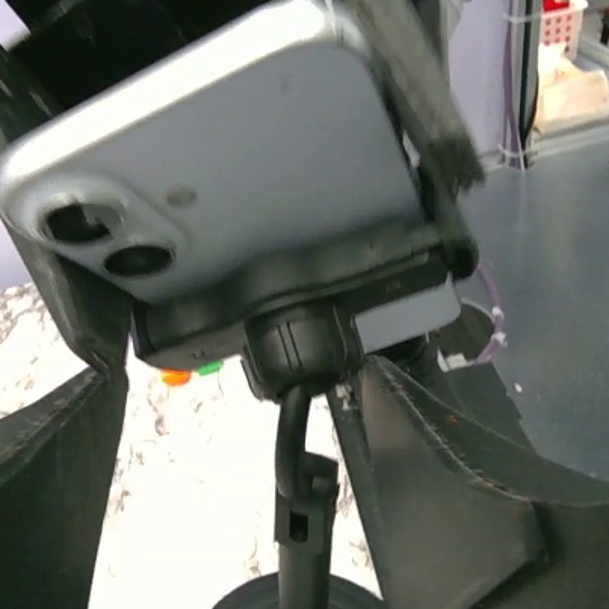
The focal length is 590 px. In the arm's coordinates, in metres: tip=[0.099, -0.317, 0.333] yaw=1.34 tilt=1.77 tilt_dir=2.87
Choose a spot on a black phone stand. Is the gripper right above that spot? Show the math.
Black phone stand: at (304, 531)
Going straight down, the gripper lands at: (244, 371)
Gap right in the picture: about 0.007 m
Gap up in the picture: about -0.019 m
Picture right, in the arm's axes = (cos(yaw), sin(yaw)) = (cos(1.34), sin(1.34)) = (0.229, 0.973)
Picture up, in the arm's axes = (-sin(yaw), cos(yaw)) = (-0.973, 0.229)
Move = gap right * picture right + gap up * picture up = 0.007 * (0.229, 0.973) + (-0.019) * (-0.973, 0.229) = (0.020, 0.002) m
Goal = tip + move = (0.099, -0.317) + (0.020, 0.002) = (0.119, -0.315) m
Length of the move = sqrt(0.020^2 + 0.002^2) = 0.02010 m
Lined up (within 0.02 m)? 0.02010 >= 0.02, so no
